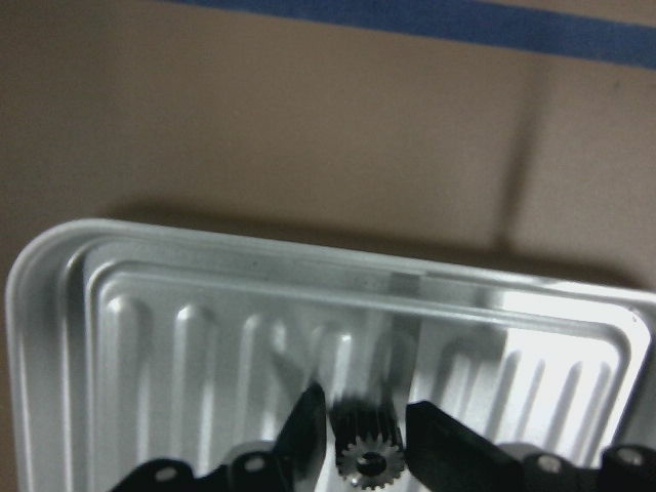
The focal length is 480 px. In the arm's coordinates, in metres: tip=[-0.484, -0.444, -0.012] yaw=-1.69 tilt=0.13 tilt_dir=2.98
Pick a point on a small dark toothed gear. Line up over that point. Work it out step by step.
Small dark toothed gear: at (367, 435)
Going straight down, the gripper lands at: (365, 417)
Offset right in the picture ≈ 0.000 m
Offset up in the picture ≈ 0.011 m, ignoring height (the point only appears below the landing spot because of the viewpoint)
Picture right, in the arm's axes = (cos(yaw), sin(yaw)) = (cos(-1.69), sin(-1.69)) = (-0.119, -0.993)
Picture up, in the arm's axes = (-sin(yaw), cos(yaw)) = (0.993, -0.119)
Move = offset right · picture right + offset up · picture up = 0.000 · (-0.119, -0.993) + 0.011 · (0.993, -0.119) = (0.011, -0.001) m
Goal = tip + move = (-0.484, -0.444) + (0.011, -0.001) = (-0.473, -0.445) m
Distance to move = √(0.011² + (-0.001)²) = 0.011 m
Lined up to begin with (within 0.02 m)? 0.011 < 0.02, so yes
